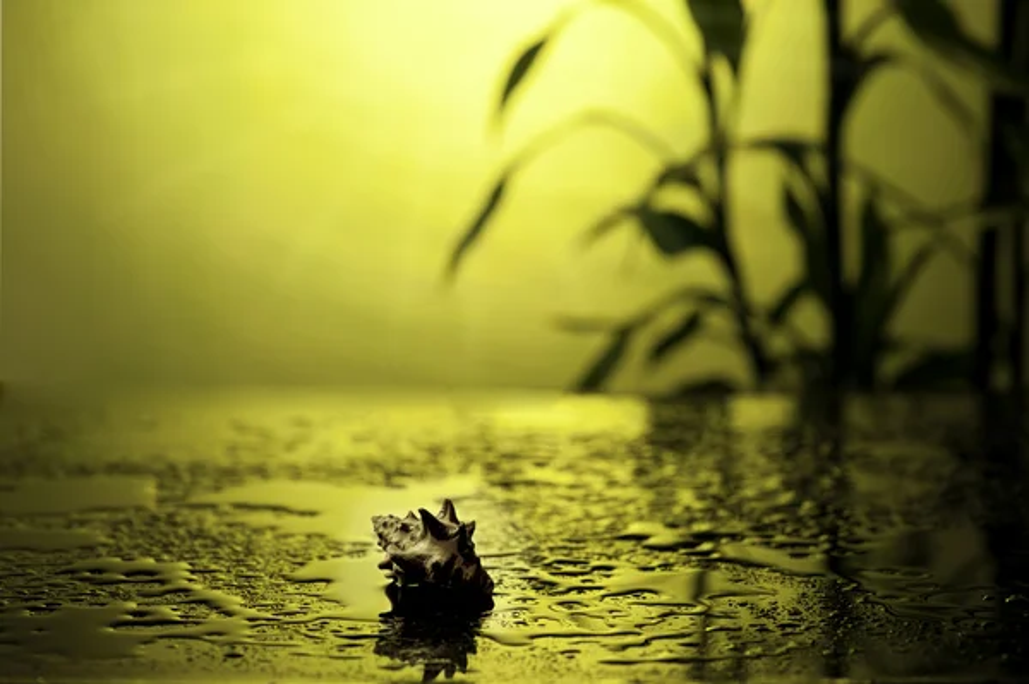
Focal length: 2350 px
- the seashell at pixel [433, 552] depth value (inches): 31.0
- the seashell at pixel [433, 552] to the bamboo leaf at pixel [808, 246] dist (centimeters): 111.7
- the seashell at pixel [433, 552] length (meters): 0.045
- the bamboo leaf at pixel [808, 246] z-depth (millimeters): 1863
